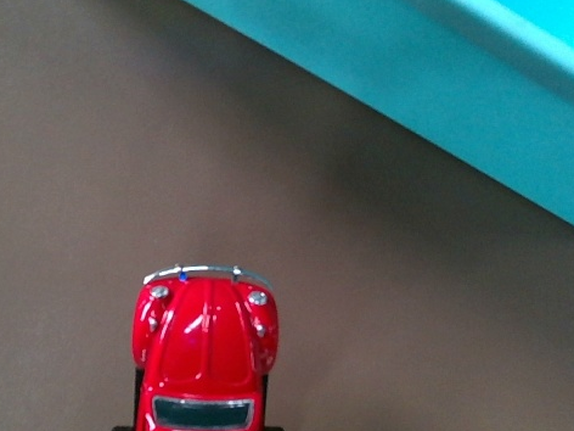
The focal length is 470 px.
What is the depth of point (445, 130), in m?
0.178
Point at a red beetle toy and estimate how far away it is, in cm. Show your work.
Position in the image: (207, 319)
Opposite edges: (135, 417), (262, 421)
Size in pixels = sqrt((262 - 135)^2 + (421 - 417)^2) = 127 px
True size ≈ 3.6 cm
Depth = focal length * true size / size in pixels = 470 * 3.6 / 127 = 13.3 cm
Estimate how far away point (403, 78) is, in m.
0.162
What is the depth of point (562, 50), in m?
0.118
